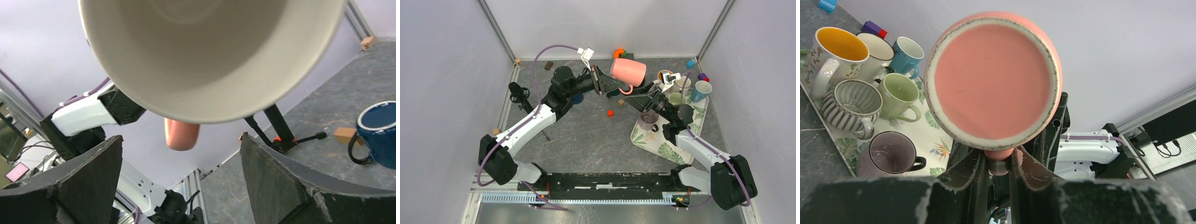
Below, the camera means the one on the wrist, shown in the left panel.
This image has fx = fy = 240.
the blue mug @ (388, 135) camera range ... 0.386 meters
camera-to-pixel (179, 91) distance ... 0.100 meters
camera depth of pixel (233, 21) ... 0.128 meters
larger camera distance pixel (56, 123) or pixel (97, 168) ... pixel (56, 123)
farthest of pixel (326, 161) and pixel (34, 199) ... pixel (326, 161)
